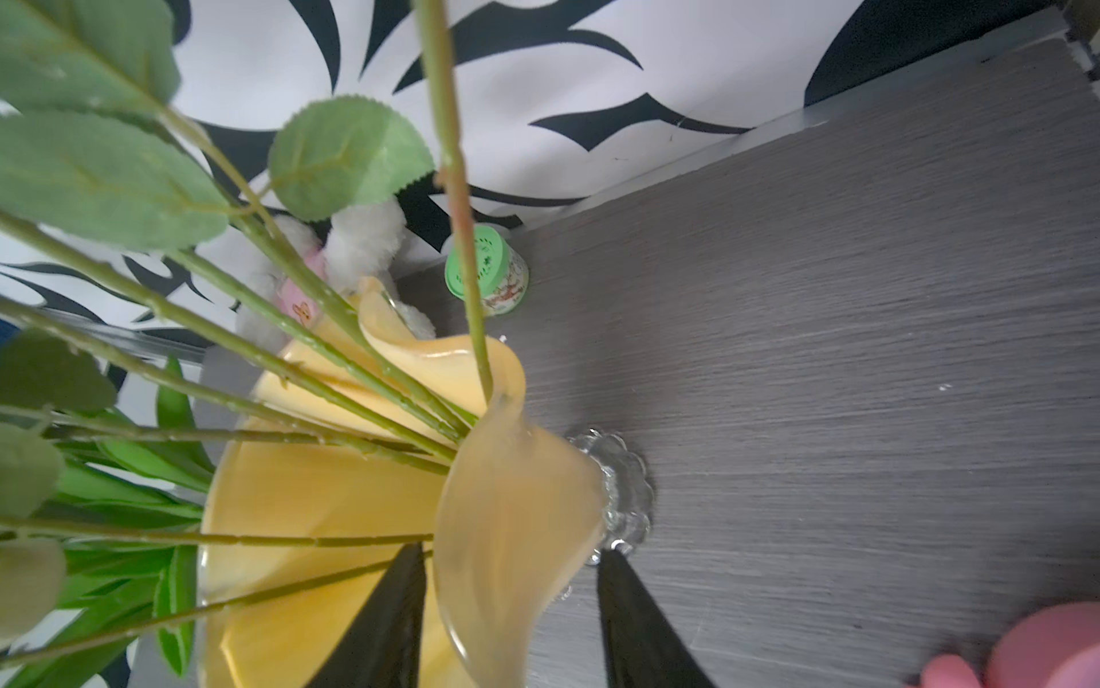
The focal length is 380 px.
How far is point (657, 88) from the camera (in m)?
0.287
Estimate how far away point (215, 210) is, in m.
0.100
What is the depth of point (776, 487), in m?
0.243
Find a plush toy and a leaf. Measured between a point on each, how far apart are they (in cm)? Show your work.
Plush toy: at (364, 239), depth ≈ 36.7 cm
Leaf: at (349, 153), depth ≈ 11.6 cm
Gap across the image ≈ 11.0 cm
Depth gap = 36.7 - 11.6 = 25.1 cm
Total distance = sqrt(gap across the image^2 + depth gap^2) = sqrt(11.0^2 + 25.1^2) = 27.4 cm
